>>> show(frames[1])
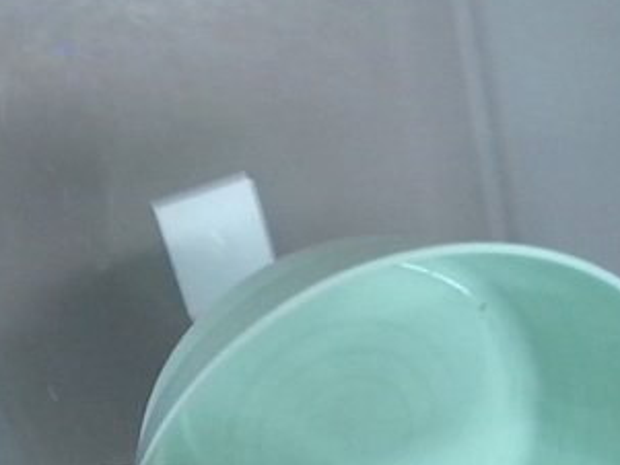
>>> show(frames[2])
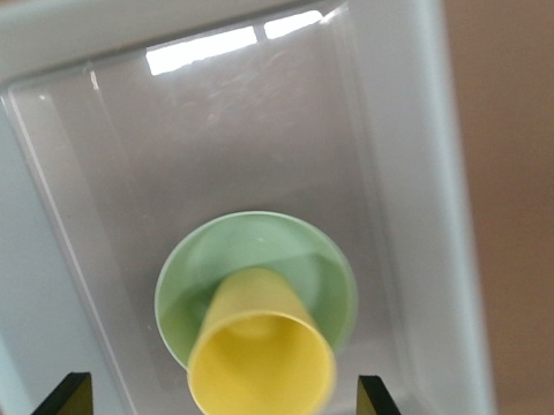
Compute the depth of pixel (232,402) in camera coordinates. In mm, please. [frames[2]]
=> about 243 mm
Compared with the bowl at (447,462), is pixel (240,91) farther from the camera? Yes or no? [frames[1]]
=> yes
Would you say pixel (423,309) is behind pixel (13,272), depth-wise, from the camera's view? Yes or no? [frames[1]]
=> no
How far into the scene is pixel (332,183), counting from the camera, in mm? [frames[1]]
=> about 285 mm
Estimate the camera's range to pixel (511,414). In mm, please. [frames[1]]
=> about 214 mm
